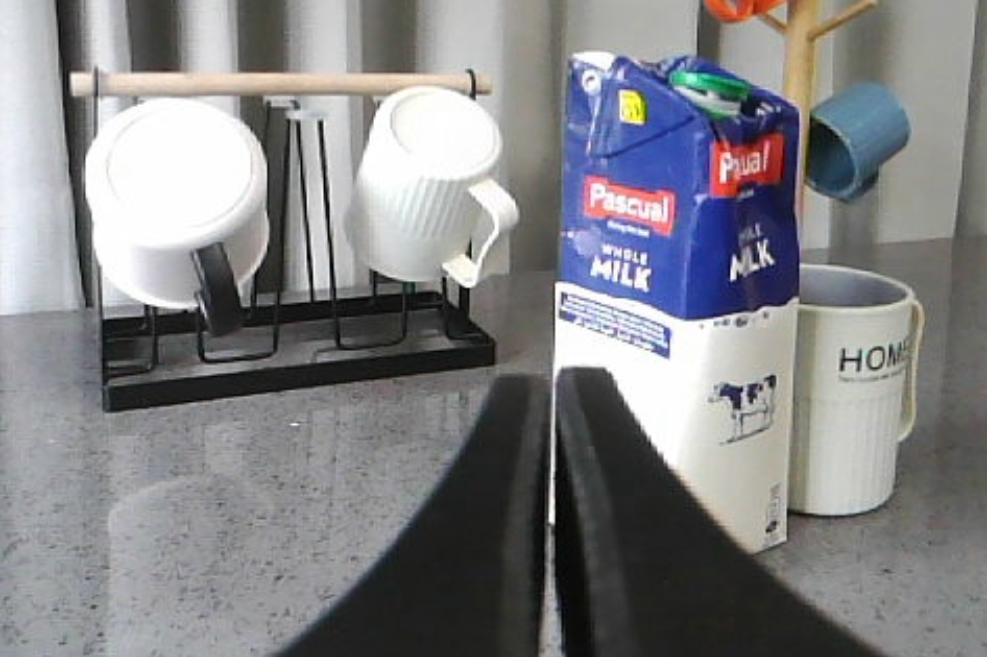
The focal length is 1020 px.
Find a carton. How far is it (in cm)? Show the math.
Pixel: (677, 293)
Opposite edges: (555, 294), (795, 307)
Span in the image = sqrt((795 - 555)^2 + (307 - 294)^2) = 240 px
Actual span: about 9.5 cm
Distance from the camera = focal length * actual span / span in the image = 1020 * 9.5 / 240 = 40.4 cm
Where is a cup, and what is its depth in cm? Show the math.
Pixel: (862, 322)
Opposite edges: (845, 514), (864, 271)
Span in the image = sqrt((864 - 845)^2 + (514 - 271)^2) = 244 px
Actual span: about 11.2 cm
Distance from the camera = focal length * actual span / span in the image = 1020 * 11.2 / 244 = 46.8 cm
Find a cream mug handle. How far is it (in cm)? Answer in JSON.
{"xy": [499, 207], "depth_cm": 56.5}
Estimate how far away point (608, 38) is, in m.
0.846
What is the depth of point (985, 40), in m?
1.018
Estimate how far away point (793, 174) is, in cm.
39.6
